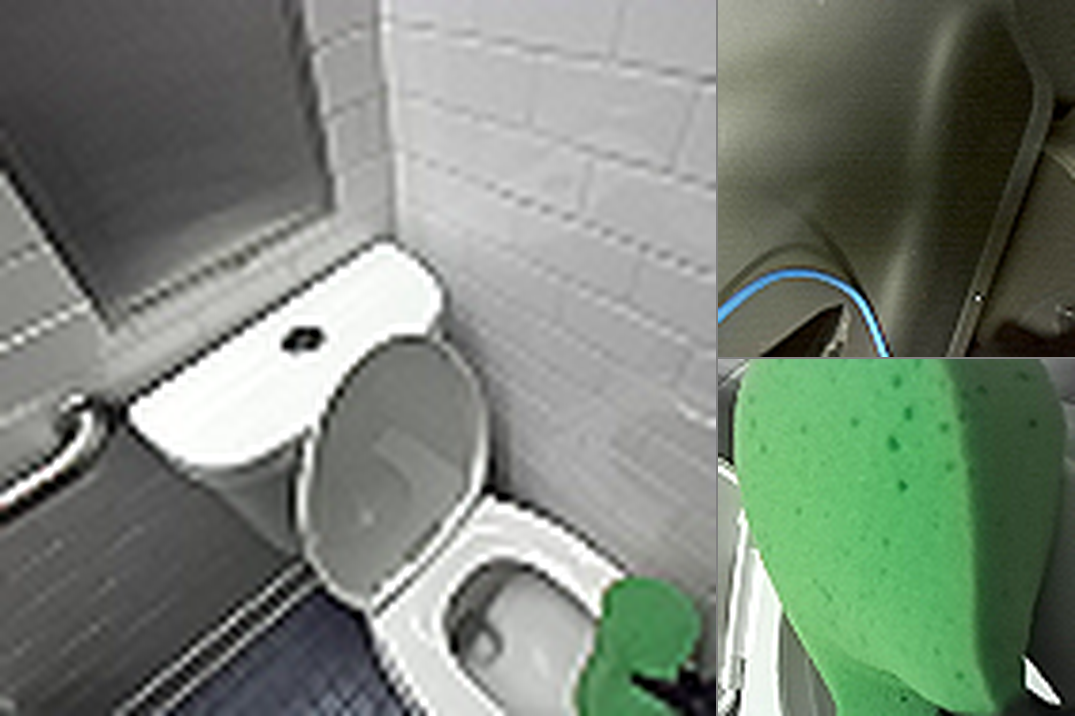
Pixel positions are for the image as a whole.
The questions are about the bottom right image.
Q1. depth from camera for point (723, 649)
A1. 40.3 centimetres.

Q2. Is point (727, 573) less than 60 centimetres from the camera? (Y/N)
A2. Y.

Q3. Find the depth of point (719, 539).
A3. 39.3 centimetres.

